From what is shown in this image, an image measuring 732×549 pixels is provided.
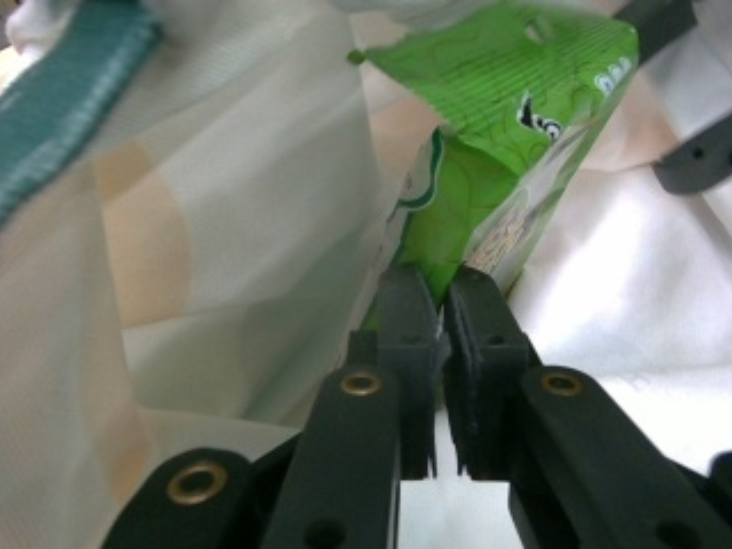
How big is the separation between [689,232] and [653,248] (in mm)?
26

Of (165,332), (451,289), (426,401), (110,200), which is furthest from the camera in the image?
(165,332)

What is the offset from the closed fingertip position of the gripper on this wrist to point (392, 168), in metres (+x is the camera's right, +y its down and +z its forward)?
(-0.002, -0.056, 0.115)

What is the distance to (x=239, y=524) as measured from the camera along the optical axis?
2.23 inches

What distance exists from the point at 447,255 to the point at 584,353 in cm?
12.6

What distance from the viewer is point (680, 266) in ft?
0.765

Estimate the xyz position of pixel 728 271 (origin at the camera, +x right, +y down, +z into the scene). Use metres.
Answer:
(0.175, -0.002, 0.231)

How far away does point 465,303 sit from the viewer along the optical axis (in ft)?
0.299

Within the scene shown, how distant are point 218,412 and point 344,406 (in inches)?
5.62

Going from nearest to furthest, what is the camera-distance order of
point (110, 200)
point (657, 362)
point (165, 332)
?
point (110, 200) < point (165, 332) < point (657, 362)

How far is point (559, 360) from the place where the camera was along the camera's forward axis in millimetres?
199

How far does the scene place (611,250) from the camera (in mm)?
222

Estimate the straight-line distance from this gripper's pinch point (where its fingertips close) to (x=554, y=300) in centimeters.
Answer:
11.7

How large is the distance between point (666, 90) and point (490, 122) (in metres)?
0.177

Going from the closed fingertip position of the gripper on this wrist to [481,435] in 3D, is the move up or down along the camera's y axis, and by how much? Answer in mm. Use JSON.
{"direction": "down", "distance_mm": 19}

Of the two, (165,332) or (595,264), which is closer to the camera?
(165,332)

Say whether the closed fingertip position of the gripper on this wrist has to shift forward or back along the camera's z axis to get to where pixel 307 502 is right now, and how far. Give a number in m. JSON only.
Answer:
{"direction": "back", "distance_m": 0.059}

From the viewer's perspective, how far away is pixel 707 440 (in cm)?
15.1

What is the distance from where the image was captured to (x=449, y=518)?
0.149 meters

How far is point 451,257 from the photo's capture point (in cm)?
9.9

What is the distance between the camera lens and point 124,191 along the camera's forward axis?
13.7cm

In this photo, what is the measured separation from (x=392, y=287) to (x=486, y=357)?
0.090 ft

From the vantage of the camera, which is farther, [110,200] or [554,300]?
[554,300]

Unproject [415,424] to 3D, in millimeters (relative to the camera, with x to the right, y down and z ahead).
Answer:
(8, 24, 79)

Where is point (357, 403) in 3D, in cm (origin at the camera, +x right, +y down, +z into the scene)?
(-0.1, 1.8, 6.9)

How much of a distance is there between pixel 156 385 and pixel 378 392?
141 millimetres

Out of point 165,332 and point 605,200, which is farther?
point 605,200
